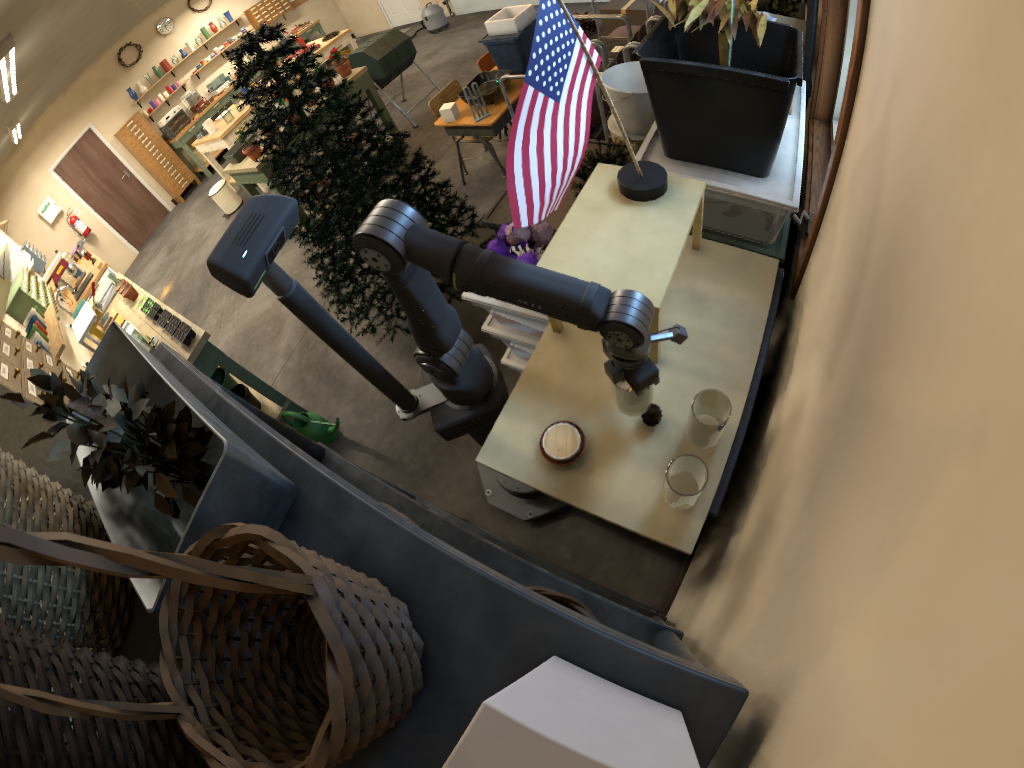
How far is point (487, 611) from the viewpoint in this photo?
0.299 m

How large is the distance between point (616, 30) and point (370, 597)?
429.6cm

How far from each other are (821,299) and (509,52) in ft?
9.152

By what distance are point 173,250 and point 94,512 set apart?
18.788ft

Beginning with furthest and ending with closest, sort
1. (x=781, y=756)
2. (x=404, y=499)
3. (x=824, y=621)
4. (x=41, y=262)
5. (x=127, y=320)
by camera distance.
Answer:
(x=41, y=262)
(x=127, y=320)
(x=404, y=499)
(x=824, y=621)
(x=781, y=756)

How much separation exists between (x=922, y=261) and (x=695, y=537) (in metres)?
0.709

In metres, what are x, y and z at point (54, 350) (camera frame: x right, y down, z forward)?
(-1.830, -0.134, 1.129)

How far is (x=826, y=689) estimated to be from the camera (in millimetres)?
173

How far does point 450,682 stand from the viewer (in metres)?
0.280

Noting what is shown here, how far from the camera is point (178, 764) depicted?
0.669 feet

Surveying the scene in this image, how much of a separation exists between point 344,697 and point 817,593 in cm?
33.0

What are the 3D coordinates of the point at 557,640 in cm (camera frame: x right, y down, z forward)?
(3.2, 17.8, 27.7)

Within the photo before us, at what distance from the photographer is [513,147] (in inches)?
19.68

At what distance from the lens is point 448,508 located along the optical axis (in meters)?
1.980

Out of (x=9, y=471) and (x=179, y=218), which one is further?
(x=179, y=218)

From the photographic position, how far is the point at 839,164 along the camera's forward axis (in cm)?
64.6

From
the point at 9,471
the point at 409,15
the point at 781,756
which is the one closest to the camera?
the point at 781,756

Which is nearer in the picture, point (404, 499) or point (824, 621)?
point (824, 621)

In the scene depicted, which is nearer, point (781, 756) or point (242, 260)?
point (781, 756)

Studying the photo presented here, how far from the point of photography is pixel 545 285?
63.6 cm

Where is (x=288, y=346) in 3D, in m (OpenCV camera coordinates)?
(-1.511, -0.254, 2.782)

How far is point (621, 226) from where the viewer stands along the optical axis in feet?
3.026

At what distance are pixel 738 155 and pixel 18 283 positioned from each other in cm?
350.1
